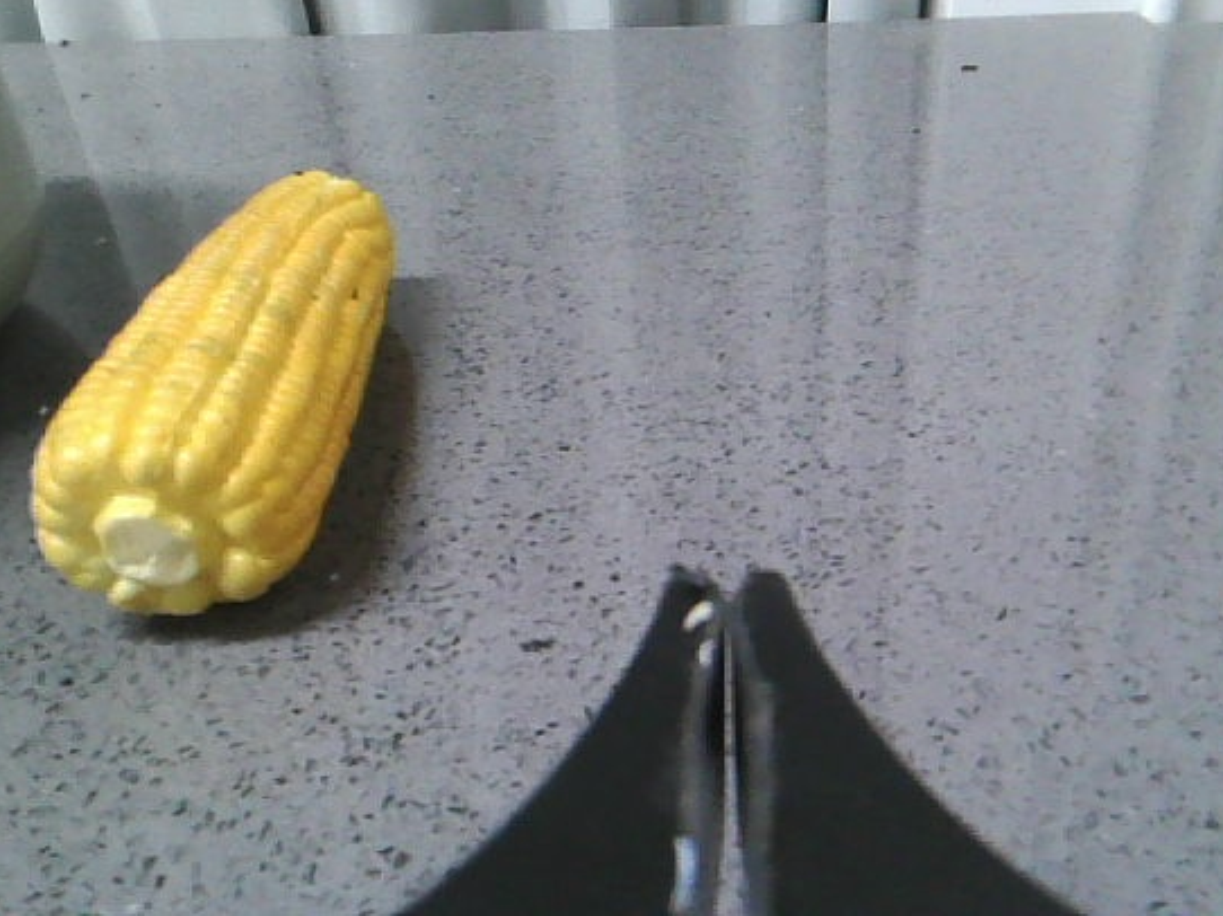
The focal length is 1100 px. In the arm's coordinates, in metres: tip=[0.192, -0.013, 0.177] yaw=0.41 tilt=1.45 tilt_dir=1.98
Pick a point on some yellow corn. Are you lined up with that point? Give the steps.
Yellow corn: pixel (188, 459)
Going straight down, the gripper lands: below the image
Gap right in the image: about -0.093 m
Gap up in the image: about 0.075 m
Image right, in the arm's axes = (cos(yaw), sin(yaw)) = (cos(0.41), sin(0.41)) = (0.917, 0.399)
Image up, in the arm's axes = (-sin(yaw), cos(yaw)) = (-0.399, 0.917)
Move = gap right * image right + gap up * image up = -0.093 * (0.917, 0.399) + 0.075 * (-0.399, 0.917) = (-0.115, 0.032) m
Target = tip + move = (0.192, -0.013) + (-0.115, 0.032) = (0.077, 0.019) m
Length of the move = sqrt((-0.115)^2 + 0.032^2) = 0.119 m
Lined up (within 0.02 m)? 0.119 >= 0.02, so no
